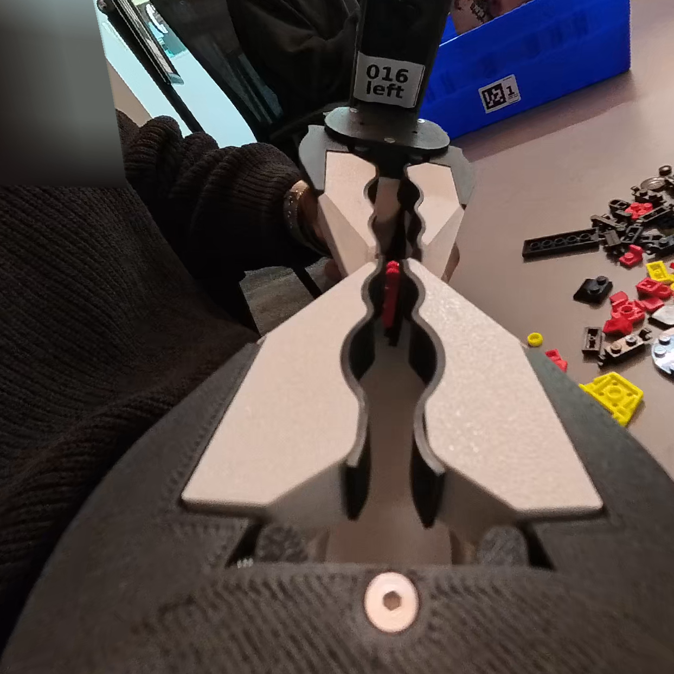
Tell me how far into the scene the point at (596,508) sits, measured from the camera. 0.062 m
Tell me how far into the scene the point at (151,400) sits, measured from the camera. 0.248 m
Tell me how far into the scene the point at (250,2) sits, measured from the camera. 1.001 m
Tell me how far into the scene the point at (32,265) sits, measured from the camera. 0.273 m
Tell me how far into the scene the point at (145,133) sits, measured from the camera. 0.408 m
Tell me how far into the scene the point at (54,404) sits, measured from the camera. 0.257 m
